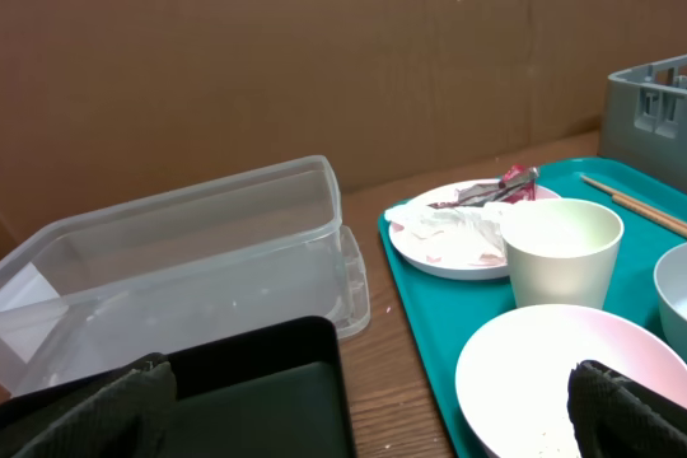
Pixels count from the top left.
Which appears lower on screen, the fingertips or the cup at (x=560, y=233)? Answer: The fingertips
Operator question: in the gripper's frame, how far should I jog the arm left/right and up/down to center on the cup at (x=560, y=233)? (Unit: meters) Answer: 0.137m right and 0.062m down
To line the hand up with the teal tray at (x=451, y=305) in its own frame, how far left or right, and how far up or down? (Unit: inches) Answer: 2.7in right and 5.7in down
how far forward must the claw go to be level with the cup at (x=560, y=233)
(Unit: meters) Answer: Around 0.199m
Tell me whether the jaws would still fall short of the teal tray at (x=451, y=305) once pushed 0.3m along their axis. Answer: No
